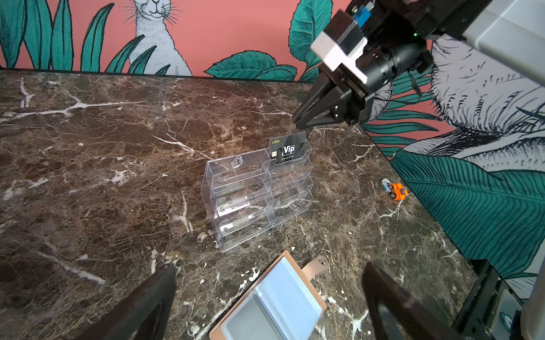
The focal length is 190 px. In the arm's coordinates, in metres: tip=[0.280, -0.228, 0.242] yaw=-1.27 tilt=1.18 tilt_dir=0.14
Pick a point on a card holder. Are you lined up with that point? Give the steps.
Card holder: pixel (274, 306)
Spot straight below the gripper: (208, 308)
Gap right in the picture: about 0.094 m
Gap up in the picture: about 0.003 m
Picture right, in the arm's axes = (cos(yaw), sin(yaw)) = (cos(-1.27), sin(-1.27)) = (0.296, -0.955)
Picture up, in the arm's axes = (-sin(yaw), cos(yaw)) = (0.955, 0.296)
Move = gap right * picture right + gap up * picture up = 0.094 * (0.296, -0.955) + 0.003 * (0.955, 0.296) = (0.031, -0.089) m
Target = tip + move = (0.280, -0.228) + (0.031, -0.089) = (0.311, -0.317) m
Distance to move = sqrt(0.031^2 + (-0.089)^2) = 0.094 m
Lined up (within 0.02 m)? 0.094 >= 0.02, so no
